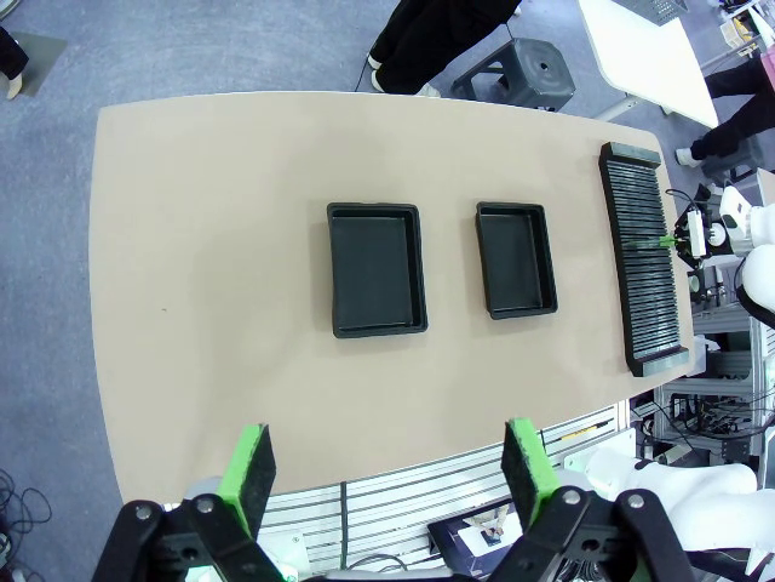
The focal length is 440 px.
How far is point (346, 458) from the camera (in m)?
0.61
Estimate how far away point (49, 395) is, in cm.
114.2
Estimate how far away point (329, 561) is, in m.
0.71
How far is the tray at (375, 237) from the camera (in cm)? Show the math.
Physical span ≈ 18.9 cm
Edge pixels: (374, 204), (380, 335)
Span in the image = √((380 − 374)² + (335 − 204)²) = 131 px
Distance from the camera = focal length × physical span / span in the image = 440 × 18.9 / 131 = 63.5 cm
